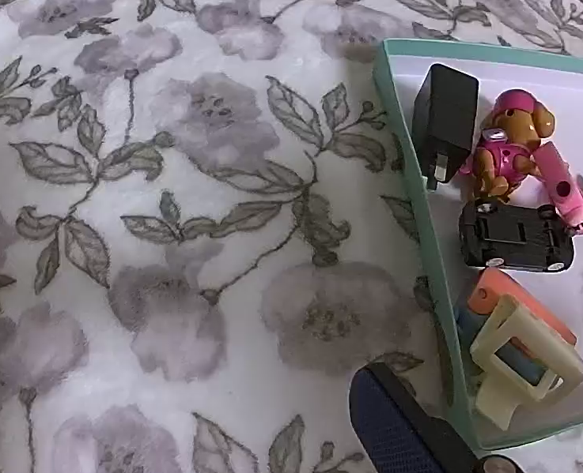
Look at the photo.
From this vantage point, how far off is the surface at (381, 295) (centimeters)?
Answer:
approx. 23.9 centimeters
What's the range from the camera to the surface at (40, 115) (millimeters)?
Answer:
approx. 255 millimeters
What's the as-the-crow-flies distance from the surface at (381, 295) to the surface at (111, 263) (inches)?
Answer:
approx. 5.3 inches
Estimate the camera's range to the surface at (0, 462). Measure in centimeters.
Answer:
approx. 17.5 centimeters
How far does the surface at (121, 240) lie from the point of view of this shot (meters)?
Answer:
approx. 0.230 meters
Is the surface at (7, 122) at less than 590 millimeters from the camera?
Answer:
yes
